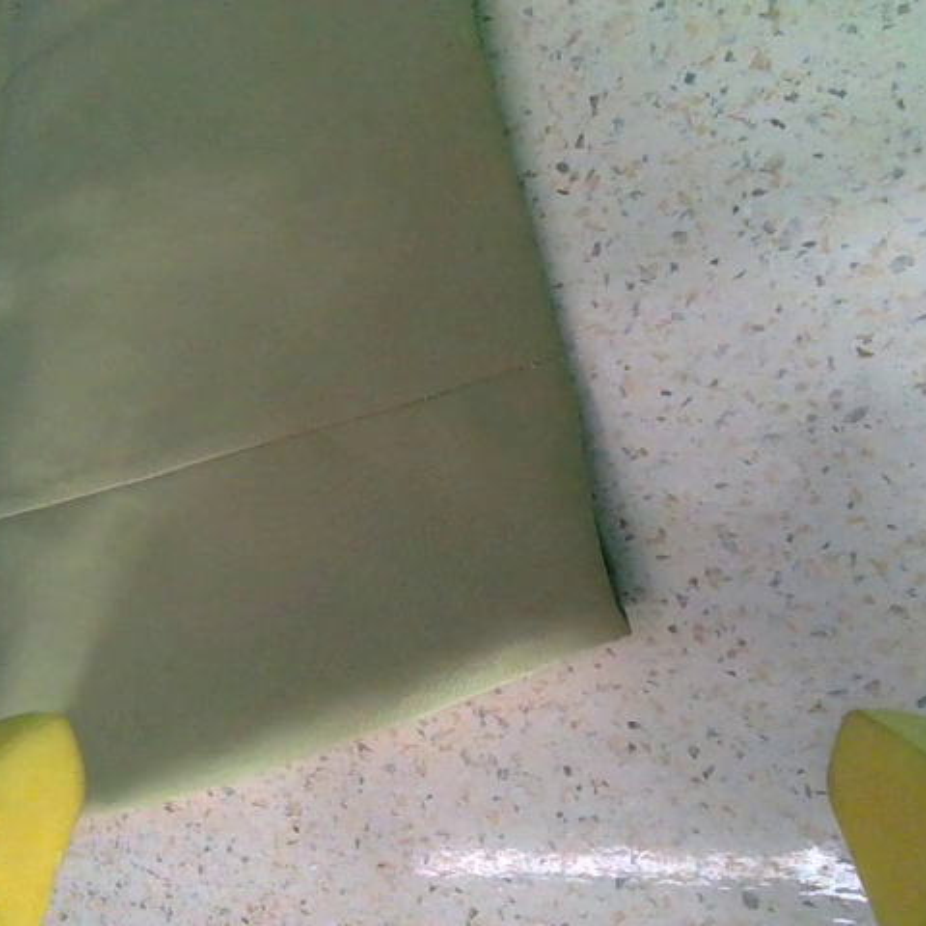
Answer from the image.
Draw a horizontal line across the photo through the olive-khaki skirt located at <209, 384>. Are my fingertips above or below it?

Below

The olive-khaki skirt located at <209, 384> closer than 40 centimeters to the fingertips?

Yes

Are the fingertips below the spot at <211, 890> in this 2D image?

No

